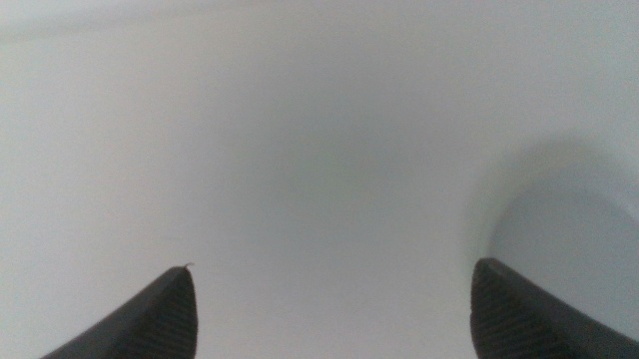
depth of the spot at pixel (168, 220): 38 centimeters.
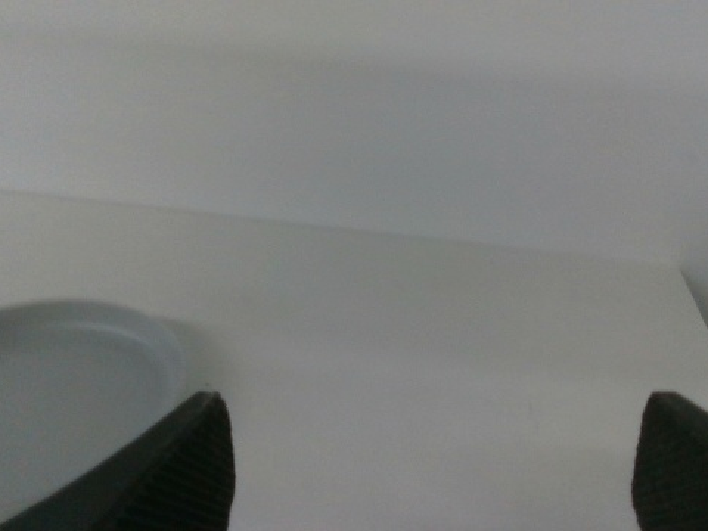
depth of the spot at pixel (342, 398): 43 centimeters.
